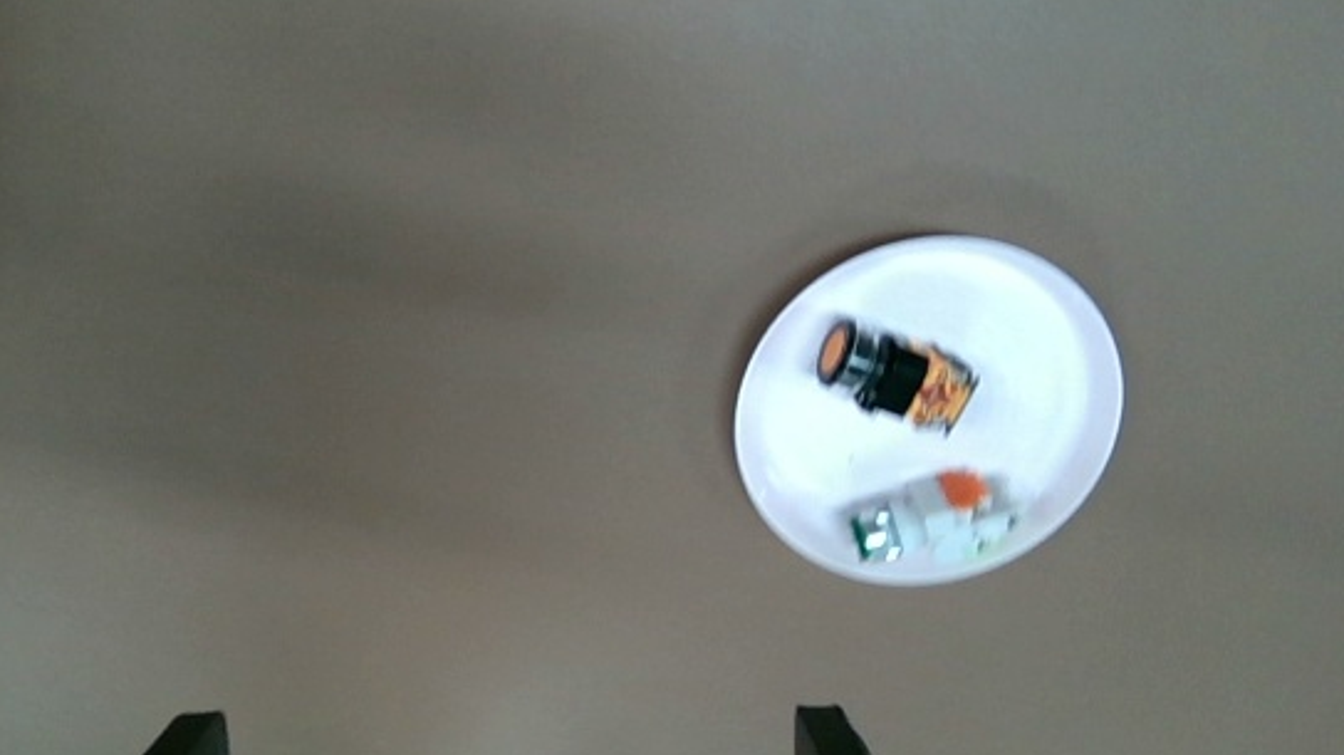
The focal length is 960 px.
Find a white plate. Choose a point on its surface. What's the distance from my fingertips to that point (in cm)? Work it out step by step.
Where the fingertips would meet: pixel (512, 726), depth ≈ 16.4 cm
White plate: pixel (1040, 424), depth ≈ 47.5 cm
Ahead = object depth - fingertip depth = 47.5 - 16.4 = 31.1 cm
Right of the fingertips ≈ 24.3 cm
Down from the fingertips ≈ -3.6 cm
Distance = sqrt(ahead^2 + right^2 + down^2) = sqrt(31.1^2 + 24.3^2 + (-3.6)^2) = 39.6 cm
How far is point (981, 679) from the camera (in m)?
0.541
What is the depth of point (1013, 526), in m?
0.483
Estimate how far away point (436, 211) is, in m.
0.462
